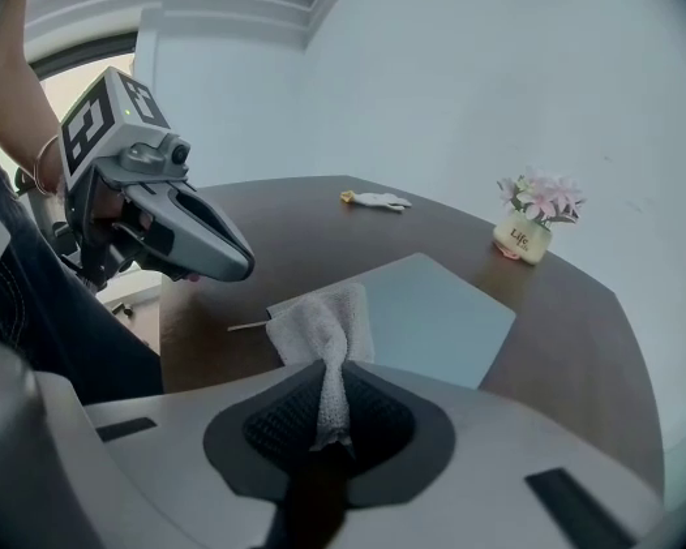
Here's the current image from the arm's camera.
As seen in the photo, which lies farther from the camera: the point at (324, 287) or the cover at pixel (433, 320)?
the point at (324, 287)

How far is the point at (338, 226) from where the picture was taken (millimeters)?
379mm

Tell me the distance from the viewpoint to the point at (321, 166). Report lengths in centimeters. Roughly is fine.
115cm

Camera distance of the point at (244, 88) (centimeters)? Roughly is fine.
84cm

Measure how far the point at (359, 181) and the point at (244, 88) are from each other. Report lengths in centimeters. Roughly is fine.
99cm

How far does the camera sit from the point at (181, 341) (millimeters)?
141mm

